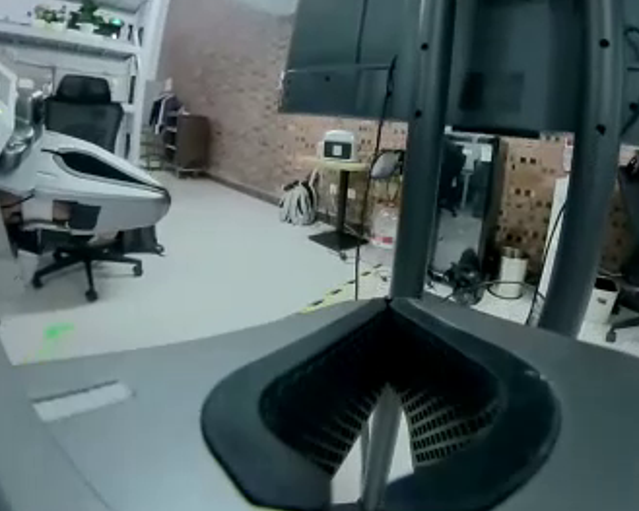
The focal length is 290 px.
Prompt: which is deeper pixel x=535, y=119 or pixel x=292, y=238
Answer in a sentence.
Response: Pixel x=292, y=238 is the farther one.

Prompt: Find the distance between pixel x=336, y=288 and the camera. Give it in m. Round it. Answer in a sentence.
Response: Pixel x=336, y=288 sits about 2.0 m away.

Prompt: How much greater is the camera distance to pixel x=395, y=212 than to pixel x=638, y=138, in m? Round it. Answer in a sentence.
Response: Pixel x=395, y=212 is 1.9 m farther back.

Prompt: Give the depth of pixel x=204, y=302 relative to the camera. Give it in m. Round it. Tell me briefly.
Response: Depth: 1.7 m.

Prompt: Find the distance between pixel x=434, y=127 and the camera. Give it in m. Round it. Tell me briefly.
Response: About 0.3 m from the camera.

